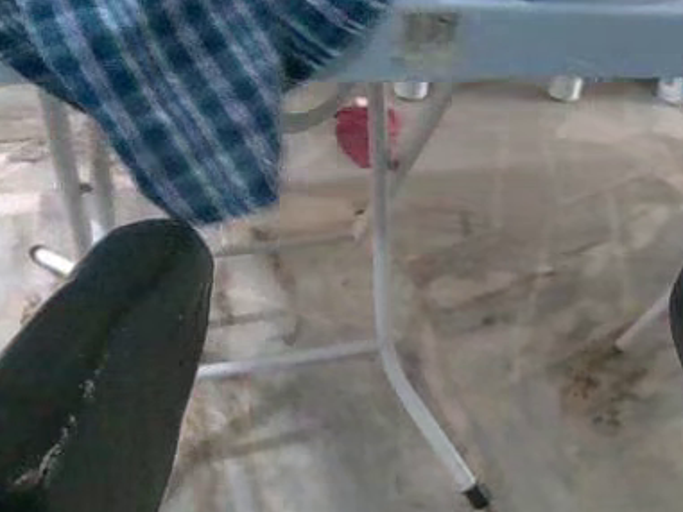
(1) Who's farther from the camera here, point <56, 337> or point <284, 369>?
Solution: Point <284, 369>.
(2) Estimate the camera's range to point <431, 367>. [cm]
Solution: 108.9 centimetres.
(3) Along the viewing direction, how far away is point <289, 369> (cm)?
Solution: 106.0 centimetres.
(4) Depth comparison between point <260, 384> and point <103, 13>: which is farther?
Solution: Point <260, 384>.
